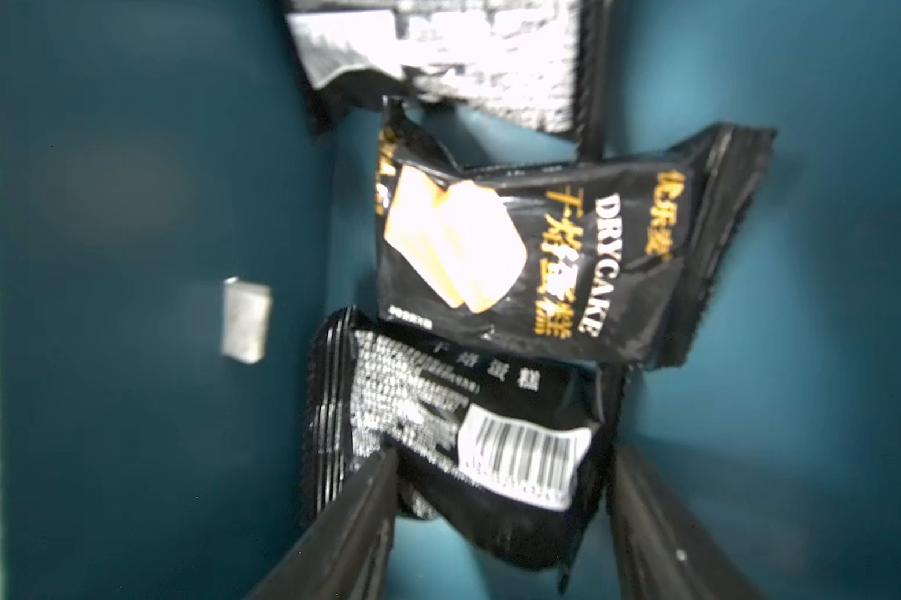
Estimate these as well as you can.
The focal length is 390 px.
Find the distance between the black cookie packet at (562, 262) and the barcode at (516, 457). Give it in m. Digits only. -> 0.041
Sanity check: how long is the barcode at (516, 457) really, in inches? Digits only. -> 1.0
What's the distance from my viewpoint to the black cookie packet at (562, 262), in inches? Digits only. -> 3.2
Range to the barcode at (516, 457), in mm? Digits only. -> 84
